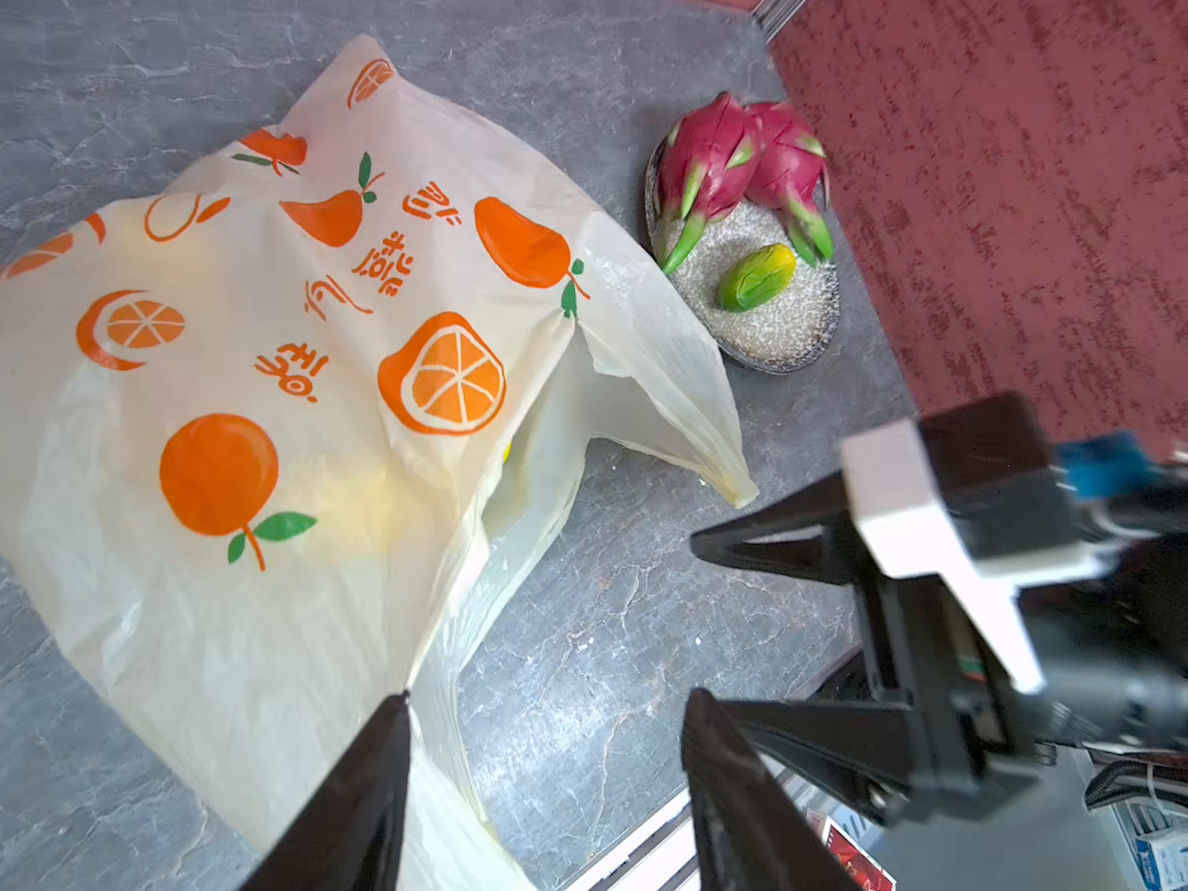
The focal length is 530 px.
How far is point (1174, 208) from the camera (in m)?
0.512
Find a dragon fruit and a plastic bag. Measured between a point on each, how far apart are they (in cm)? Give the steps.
Dragon fruit: at (712, 151), depth ≈ 47.0 cm
Plastic bag: at (215, 410), depth ≈ 20.5 cm
Difference in the image plane ≈ 35.3 cm
Depth difference = 47.0 - 20.5 = 26.5 cm
Distance = sqrt(difference in the image plane^2 + depth difference^2) = sqrt(35.3^2 + 26.5^2) = 44.1 cm
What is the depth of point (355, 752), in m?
0.078
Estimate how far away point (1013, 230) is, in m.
0.611
